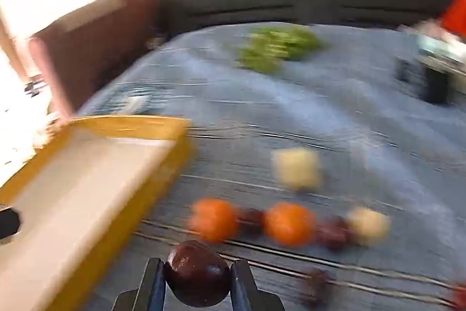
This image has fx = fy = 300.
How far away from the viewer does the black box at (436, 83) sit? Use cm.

It's roughly 27.9 cm from the lens.

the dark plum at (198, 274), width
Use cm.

roughly 2.8 cm

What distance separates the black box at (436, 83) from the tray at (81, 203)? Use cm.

Around 48.0 cm.

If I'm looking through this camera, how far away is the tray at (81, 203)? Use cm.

The depth is 34.0 cm.

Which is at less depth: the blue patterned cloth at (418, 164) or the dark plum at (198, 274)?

The dark plum is closer.

